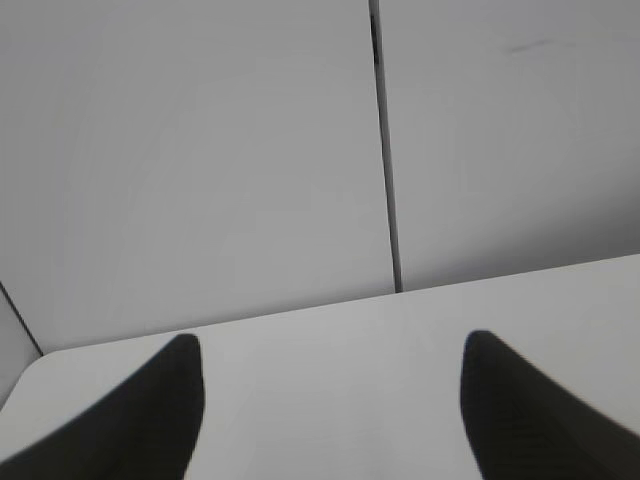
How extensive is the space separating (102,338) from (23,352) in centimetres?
7.4

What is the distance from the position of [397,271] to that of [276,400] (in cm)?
20.2

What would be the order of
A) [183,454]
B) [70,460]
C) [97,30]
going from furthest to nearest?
[97,30]
[183,454]
[70,460]

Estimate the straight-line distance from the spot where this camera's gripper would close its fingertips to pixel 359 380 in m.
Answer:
0.309

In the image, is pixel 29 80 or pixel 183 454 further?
pixel 29 80

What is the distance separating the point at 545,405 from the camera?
0.275 ft

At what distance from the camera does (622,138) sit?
1.608 ft

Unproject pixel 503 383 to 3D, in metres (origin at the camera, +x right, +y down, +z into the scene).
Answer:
(0.035, 0.030, 0.094)

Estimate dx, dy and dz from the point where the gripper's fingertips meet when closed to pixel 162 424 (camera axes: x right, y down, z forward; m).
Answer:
(-0.033, 0.003, -0.026)

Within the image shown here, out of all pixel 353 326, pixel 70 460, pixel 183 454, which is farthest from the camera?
pixel 353 326

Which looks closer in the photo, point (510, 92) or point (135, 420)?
point (135, 420)

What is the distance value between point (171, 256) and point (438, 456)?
301 mm

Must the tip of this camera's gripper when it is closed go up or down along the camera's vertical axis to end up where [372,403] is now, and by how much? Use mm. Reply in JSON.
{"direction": "down", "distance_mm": 107}

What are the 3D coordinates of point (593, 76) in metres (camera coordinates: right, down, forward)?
(0.249, -0.134, 0.453)

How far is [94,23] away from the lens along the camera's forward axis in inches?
15.02

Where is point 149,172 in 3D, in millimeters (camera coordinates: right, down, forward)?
(-154, -46, 446)

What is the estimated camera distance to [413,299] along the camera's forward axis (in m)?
0.490

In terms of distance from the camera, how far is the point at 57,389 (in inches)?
18.46

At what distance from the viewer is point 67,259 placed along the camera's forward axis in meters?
0.478

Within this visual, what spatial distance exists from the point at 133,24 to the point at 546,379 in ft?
1.288

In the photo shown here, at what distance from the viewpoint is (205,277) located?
0.505m

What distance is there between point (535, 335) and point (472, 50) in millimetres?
252

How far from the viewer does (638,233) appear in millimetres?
552

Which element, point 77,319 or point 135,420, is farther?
point 77,319

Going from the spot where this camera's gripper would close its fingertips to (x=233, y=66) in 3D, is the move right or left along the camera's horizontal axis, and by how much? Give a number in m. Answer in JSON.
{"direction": "left", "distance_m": 0.074}

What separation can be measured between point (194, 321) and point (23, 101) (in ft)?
0.864

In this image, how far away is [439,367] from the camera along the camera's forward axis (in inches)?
16.23
